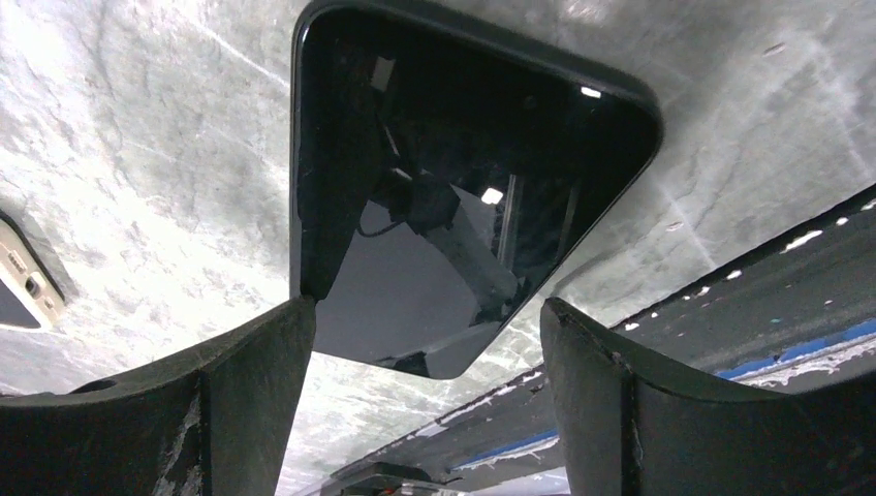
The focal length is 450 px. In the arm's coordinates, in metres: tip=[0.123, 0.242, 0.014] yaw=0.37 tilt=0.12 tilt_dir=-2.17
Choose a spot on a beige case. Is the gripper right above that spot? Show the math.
Beige case: at (23, 276)
Where the gripper would land: (428, 302)
Offset right in the image ≈ -0.136 m
Offset up in the image ≈ 0.007 m
Image right, in the arm's axes = (cos(yaw), sin(yaw)) = (cos(0.37), sin(0.37)) = (0.932, 0.362)
Image up, in the arm's axes = (-sin(yaw), cos(yaw)) = (-0.362, 0.932)
Move = offset right × image right + offset up × image up = -0.136 × (0.932, 0.362) + 0.007 × (-0.362, 0.932) = (-0.129, -0.043) m
New position = tip + move = (0.123, 0.242) + (-0.129, -0.043) = (-0.006, 0.199) m
Length of the move = √((-0.129)² + (-0.043)²) = 0.136 m
Lined up (within 0.02 m)? 0.136 ≥ 0.02, so no
